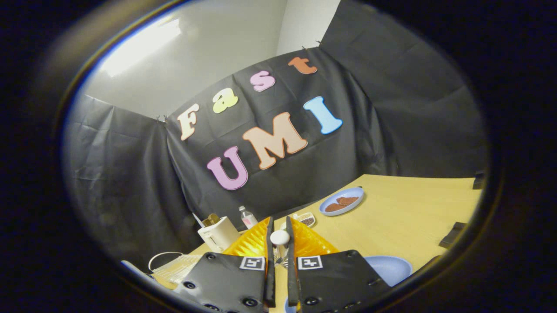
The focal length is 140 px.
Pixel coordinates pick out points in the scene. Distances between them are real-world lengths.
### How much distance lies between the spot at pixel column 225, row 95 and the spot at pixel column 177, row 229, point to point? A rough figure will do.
~130 cm

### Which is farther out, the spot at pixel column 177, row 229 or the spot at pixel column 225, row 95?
the spot at pixel column 225, row 95

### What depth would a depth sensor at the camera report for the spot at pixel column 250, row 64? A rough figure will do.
~107 cm

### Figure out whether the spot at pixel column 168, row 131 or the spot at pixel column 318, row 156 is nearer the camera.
the spot at pixel column 318, row 156

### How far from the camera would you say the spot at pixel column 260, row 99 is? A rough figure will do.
~102 cm

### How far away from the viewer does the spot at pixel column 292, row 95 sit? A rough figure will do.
~98 cm

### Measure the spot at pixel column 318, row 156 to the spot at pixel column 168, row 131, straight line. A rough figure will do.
~145 cm

